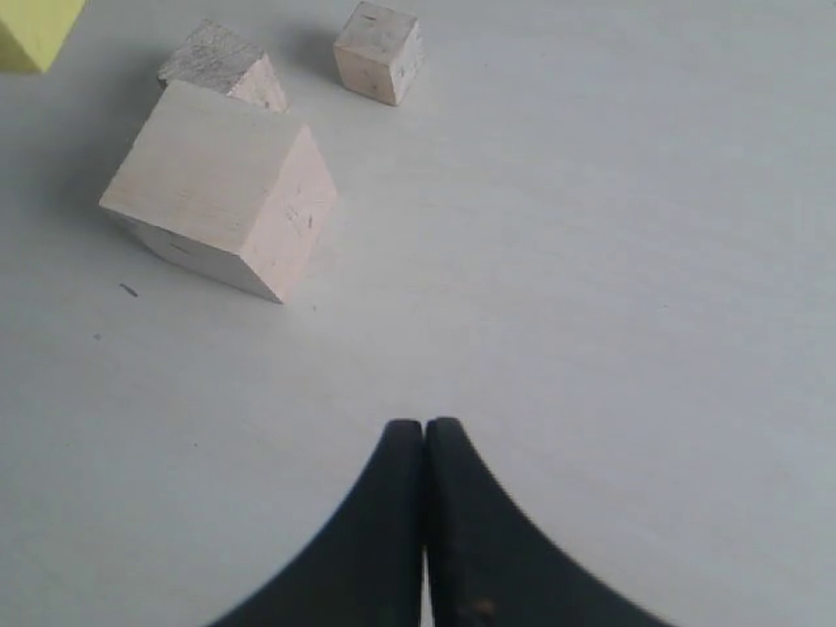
Aligning with the smallest bare wood cube at (379, 51). Lateral correction? Vertical correction? Answer in a sentence.
Move the gripper 2.0 cm left and 7.2 cm up.

what correction lines the end effector up with the large pale wood cube at (222, 186)? horizontal and vertical
Tell me briefly.
Roughly 9.4 cm left and 1.1 cm up.

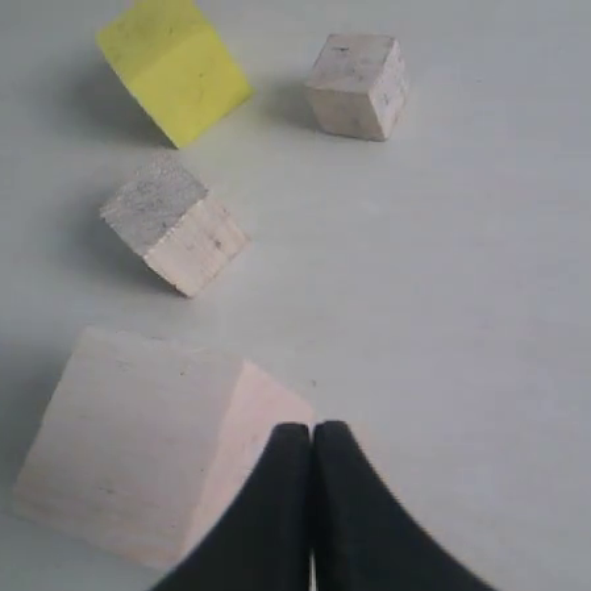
Aligning with the smaller cube at (356, 88). Lateral correction? Vertical correction? Answer in a sentence.
Move the gripper 2.8 cm right and 5.5 cm up.

what correction lines the end effector up with the yellow cube at (163, 49)? horizontal and vertical
Tell me briefly.
Roughly 7.7 cm left and 7.3 cm up.

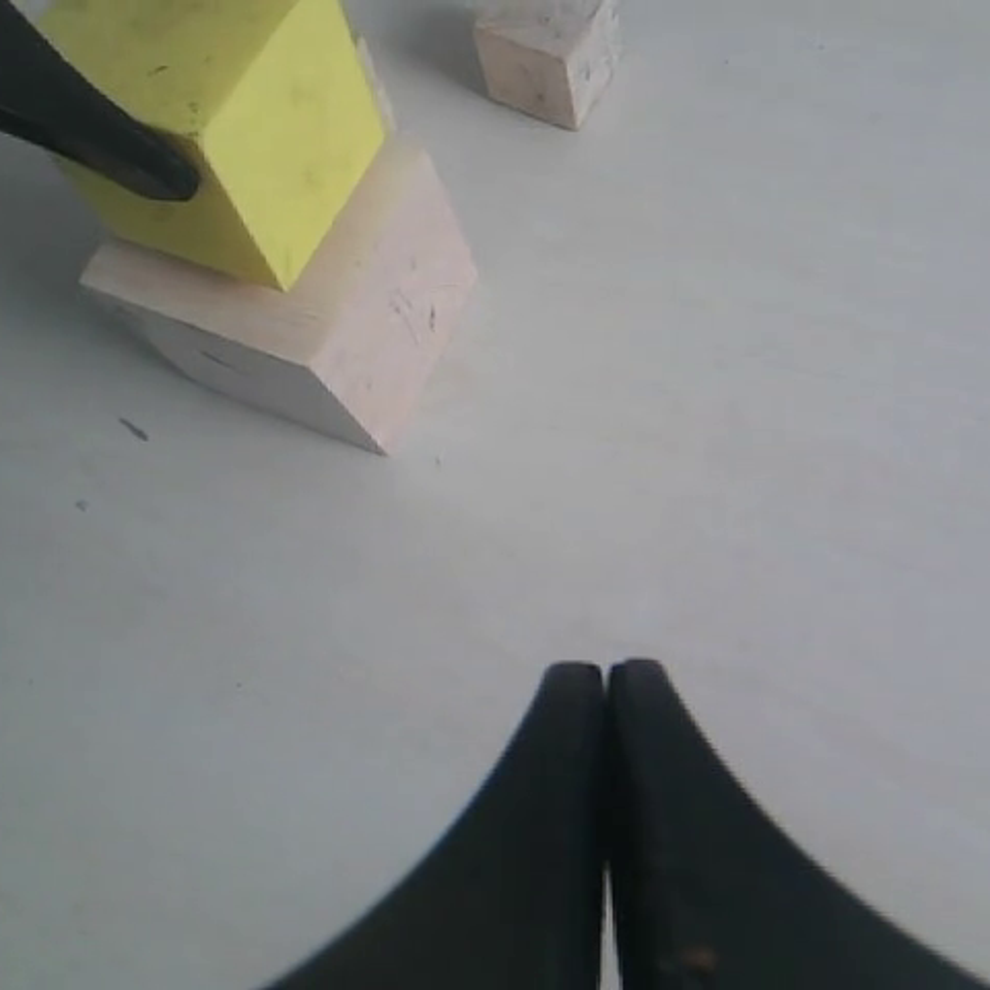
Aligning with the smallest bare wood cube at (547, 52). Lateral correction? Vertical correction? Answer in a sentence.
Move the gripper 1.5 cm left and 8.2 cm up.

what correction lines the end effector up with the yellow cube at (254, 83)? horizontal and vertical
Tell me briefly.
Roughly 8.0 cm left and 7.2 cm up.

